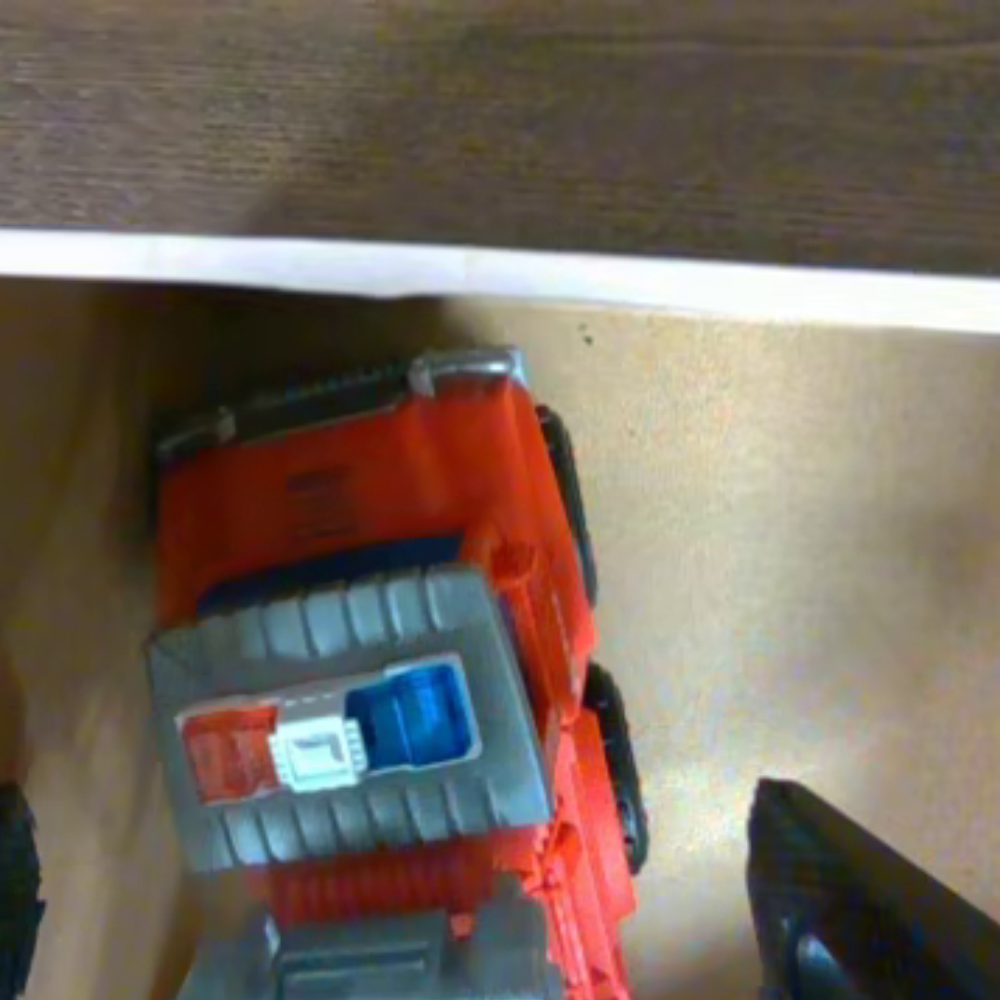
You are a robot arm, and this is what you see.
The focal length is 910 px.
To center the red toy truck seen at (376, 645) on the tool axis, the gripper moves zero centimetres to the right and two centimetres up.
